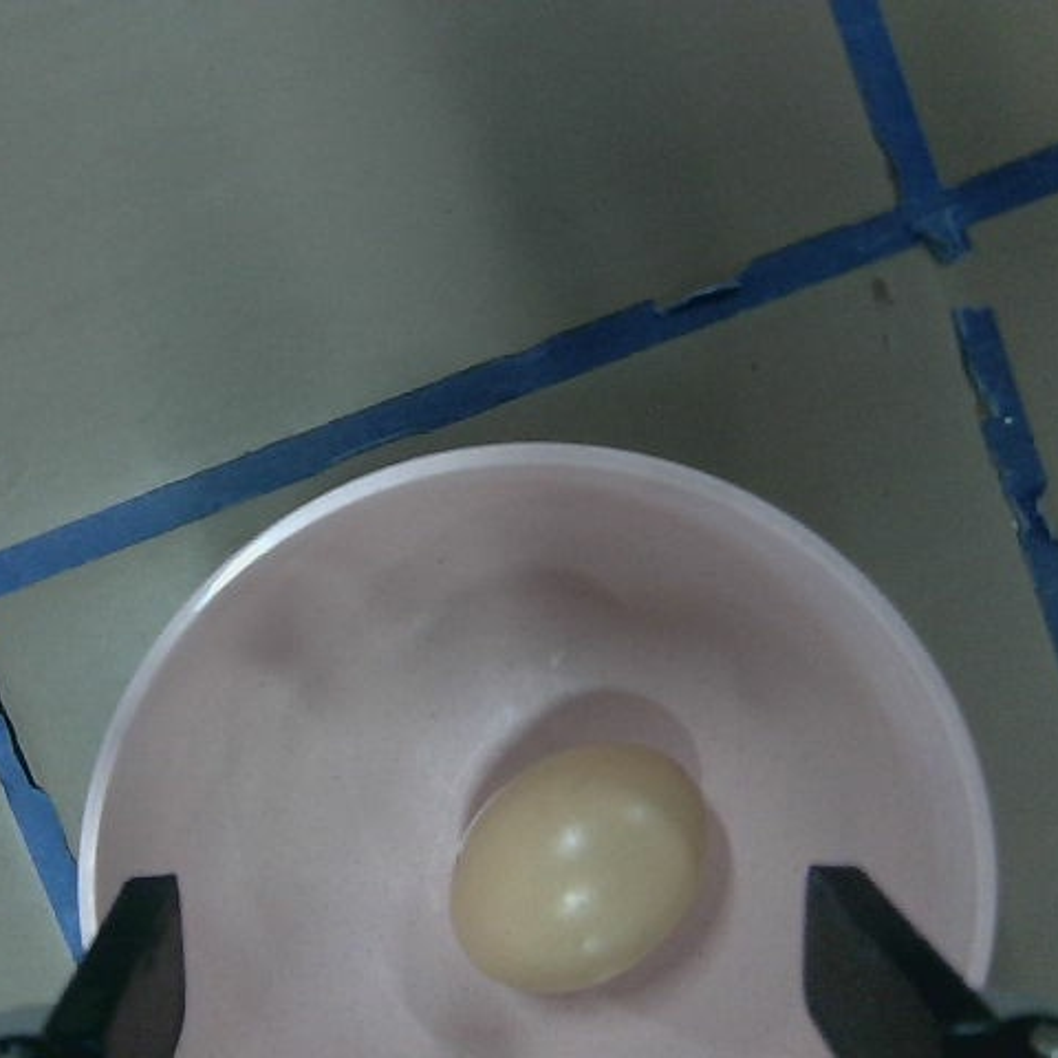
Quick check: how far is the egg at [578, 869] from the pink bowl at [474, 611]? About 5.5cm.
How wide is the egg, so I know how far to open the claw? Around 4.9cm across.
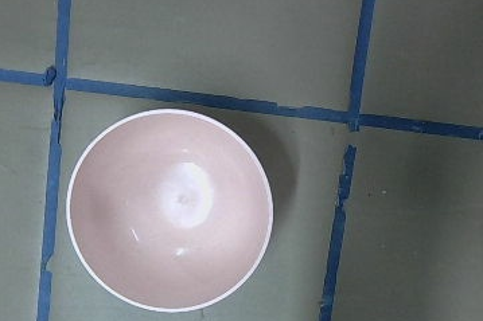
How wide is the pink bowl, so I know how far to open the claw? Around 14.6cm across.
